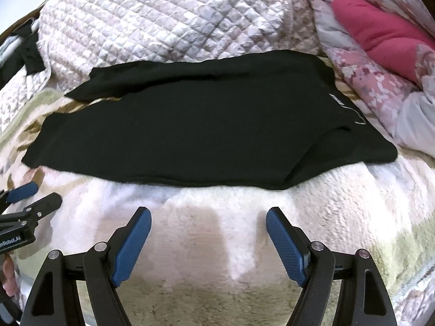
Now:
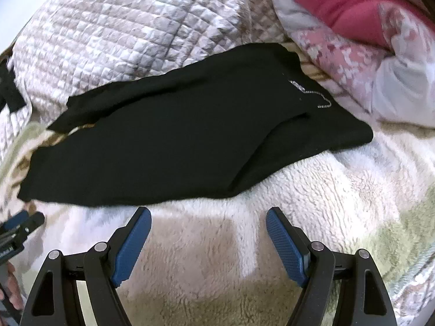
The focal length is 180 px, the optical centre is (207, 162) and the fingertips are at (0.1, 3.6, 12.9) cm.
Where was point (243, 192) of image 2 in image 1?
[291, 187]
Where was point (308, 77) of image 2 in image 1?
[342, 93]
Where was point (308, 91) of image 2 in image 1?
[346, 106]
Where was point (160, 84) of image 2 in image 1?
[198, 71]
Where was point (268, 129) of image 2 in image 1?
[319, 133]
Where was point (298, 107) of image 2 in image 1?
[340, 118]
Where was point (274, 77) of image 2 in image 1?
[315, 87]
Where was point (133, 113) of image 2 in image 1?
[170, 93]
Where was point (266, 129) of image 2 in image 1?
[317, 132]
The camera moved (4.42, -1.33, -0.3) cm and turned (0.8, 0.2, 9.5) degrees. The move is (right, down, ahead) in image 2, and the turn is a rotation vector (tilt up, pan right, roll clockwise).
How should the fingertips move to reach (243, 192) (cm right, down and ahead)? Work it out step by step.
Same point in image 1: (291, 187)
Lens distortion: too large to triangulate
Estimated depth ≈ 13.9 cm
Right of the camera = (x − centre x) × depth ÷ focal length = (243 − 207) × 13.9 ÷ 180 = 2.8 cm
Down from the camera = (y − centre y) × depth ÷ focal length = (192 − 162) × 13.9 ÷ 180 = 2.3 cm
From the fingertips = (right, down, depth) − fingertips = (2.8, 2.3, 13.9) − (0.1, 3.6, 12.9) = (2.7, -1.3, 1.0) cm
Between the fingers? maybe
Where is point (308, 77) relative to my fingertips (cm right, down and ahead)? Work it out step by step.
Same point in image 1: (342, 93)
Lens distortion: too large to triangulate
Estimated depth ≈ 21.8 cm
Right of the camera ≈ 15.2 cm
Down from the camera ≈ -12.9 cm
From the fingertips = (right, down, depth) − fingertips = (15.2, -12.9, 21.8) − (0.1, 3.6, 12.9) = (15.1, -16.5, 8.9) cm
Between the fingers? no
